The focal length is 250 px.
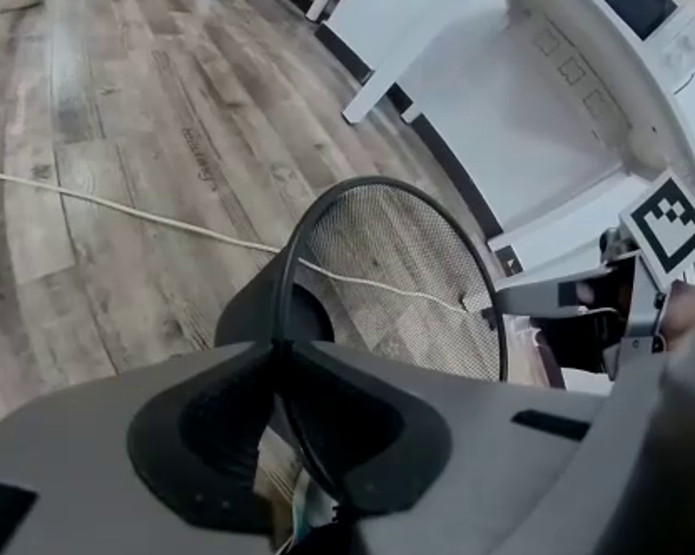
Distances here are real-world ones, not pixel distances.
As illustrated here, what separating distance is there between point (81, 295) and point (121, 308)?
0.061 metres

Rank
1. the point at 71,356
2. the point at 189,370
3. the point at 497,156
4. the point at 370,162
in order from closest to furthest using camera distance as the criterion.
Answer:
the point at 189,370, the point at 71,356, the point at 370,162, the point at 497,156

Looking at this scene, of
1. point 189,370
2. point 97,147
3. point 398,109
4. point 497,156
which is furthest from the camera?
point 398,109

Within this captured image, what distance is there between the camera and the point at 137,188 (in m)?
0.302

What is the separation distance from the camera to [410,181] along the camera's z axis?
35.89 inches

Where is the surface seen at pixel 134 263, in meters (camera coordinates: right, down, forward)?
(-0.303, -0.007, 0.283)

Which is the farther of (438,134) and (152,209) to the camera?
(438,134)

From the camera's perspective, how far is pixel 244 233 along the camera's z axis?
0.420 m

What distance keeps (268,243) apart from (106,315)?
294mm

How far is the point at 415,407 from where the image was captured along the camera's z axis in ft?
0.233

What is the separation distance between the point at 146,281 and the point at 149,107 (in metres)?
0.384

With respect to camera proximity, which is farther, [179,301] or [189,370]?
[179,301]

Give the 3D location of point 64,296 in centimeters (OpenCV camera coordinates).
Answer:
(-36.3, 5.0, 20.6)

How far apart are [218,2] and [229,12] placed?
0.116 meters

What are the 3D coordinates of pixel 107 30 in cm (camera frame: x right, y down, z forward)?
(-61.7, -65.8, 26.5)

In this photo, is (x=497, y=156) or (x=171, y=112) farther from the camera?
(x=497, y=156)

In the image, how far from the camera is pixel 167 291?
30.9cm

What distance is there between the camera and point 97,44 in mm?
248

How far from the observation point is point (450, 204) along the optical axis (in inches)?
42.51

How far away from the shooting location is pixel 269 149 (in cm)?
51.8

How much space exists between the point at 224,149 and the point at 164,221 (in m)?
0.220

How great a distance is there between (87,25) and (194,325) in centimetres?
88.6

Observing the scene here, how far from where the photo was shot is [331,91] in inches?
31.95
